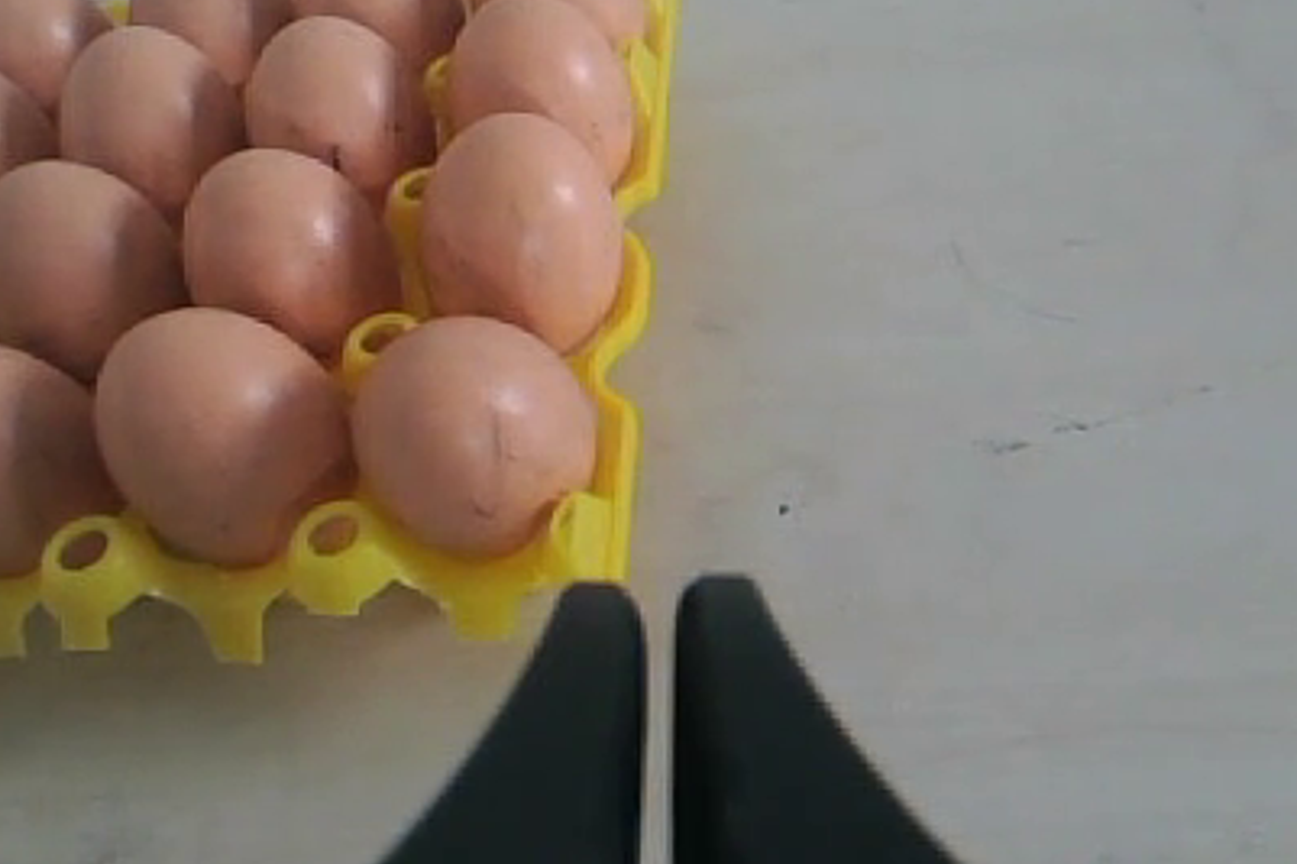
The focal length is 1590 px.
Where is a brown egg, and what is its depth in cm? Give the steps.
Position in the image: (218, 419)
Endpoints: (134, 333), (299, 515)
Span in the image = √((299 - 134)² + (515 - 333)²) = 246 px
Physical span ≈ 4.6 cm
Distance = focal length · physical span / span in the image = 1590 · 4.6 / 246 = 29.7 cm
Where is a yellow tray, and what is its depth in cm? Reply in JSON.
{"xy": [105, 564], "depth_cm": 29.2}
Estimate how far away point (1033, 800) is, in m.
0.276
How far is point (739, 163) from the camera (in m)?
0.425
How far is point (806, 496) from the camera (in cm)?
33.4
